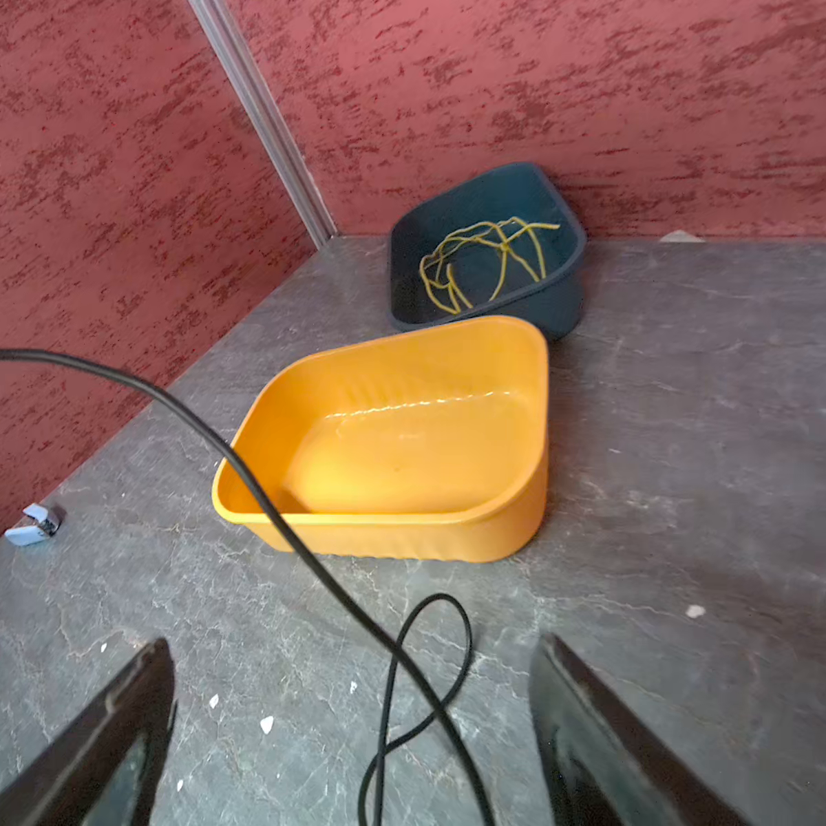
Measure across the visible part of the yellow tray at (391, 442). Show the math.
True size ≈ 16.7 cm
Opposite edges: (389, 557), (391, 336)
Size in pixels = √((391 - 389)² + (557 - 336)²) = 221 px
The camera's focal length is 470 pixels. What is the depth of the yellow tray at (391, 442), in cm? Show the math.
Distance = focal length · true size / size in pixels = 470 · 16.7 / 221 = 35.5 cm
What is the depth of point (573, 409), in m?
0.33
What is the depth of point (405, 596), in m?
0.30
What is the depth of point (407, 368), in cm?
39.1
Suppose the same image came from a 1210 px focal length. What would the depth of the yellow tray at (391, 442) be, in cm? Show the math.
Distance = focal length · true size / size in pixels = 1210 · 16.7 / 221 = 91.4 cm
